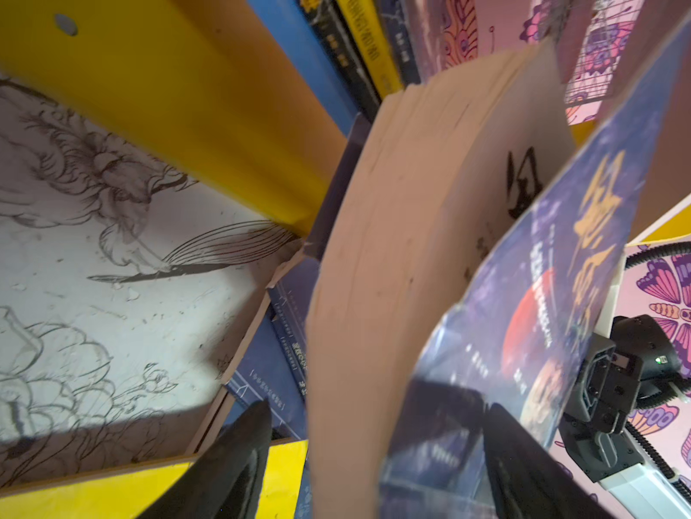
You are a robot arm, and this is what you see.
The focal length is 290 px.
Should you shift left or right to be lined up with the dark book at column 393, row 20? Right
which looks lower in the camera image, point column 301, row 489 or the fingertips Point column 301, row 489
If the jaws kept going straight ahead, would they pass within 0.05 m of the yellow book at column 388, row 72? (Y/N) N
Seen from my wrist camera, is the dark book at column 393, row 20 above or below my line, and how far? Up: 0.120 m
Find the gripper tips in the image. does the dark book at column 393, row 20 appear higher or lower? Higher
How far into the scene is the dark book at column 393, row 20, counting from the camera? Around 0.148 m
